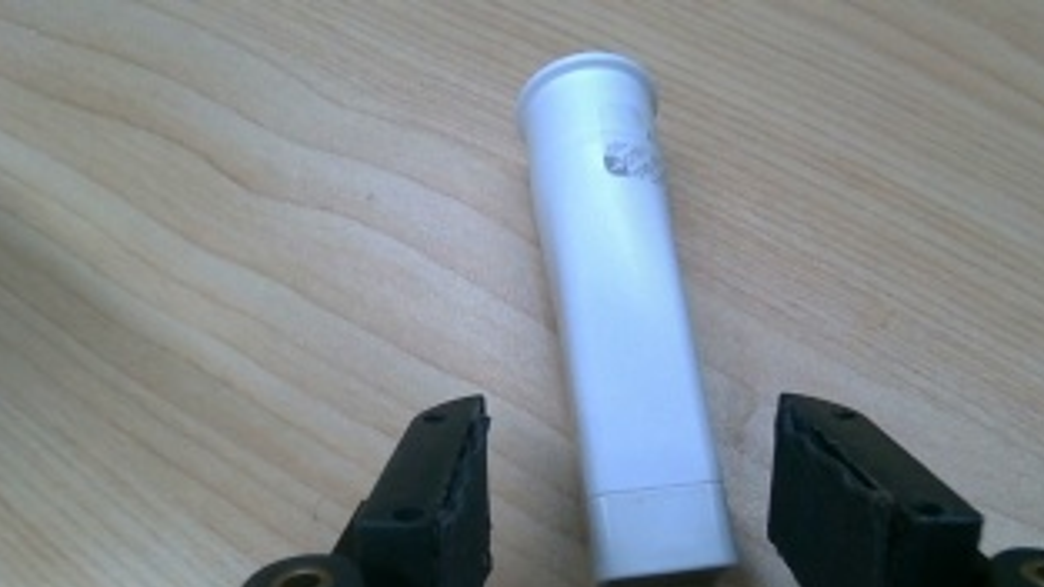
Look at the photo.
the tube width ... 0.8 in
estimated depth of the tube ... 4.3 in
